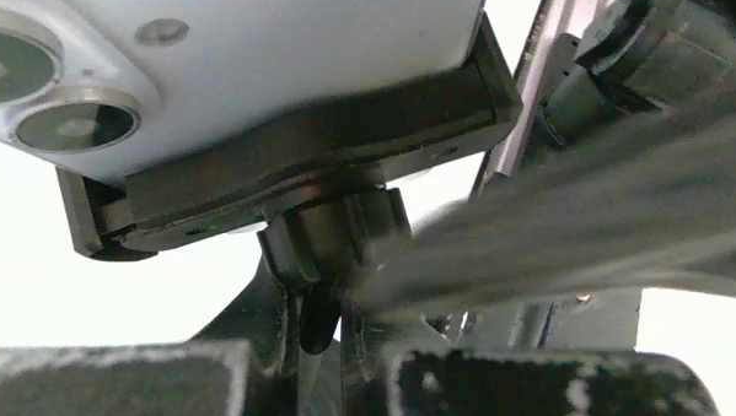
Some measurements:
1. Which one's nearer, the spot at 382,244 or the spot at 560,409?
spot at 560,409
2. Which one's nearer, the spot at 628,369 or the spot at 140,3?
spot at 628,369
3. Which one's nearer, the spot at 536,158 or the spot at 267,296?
spot at 267,296
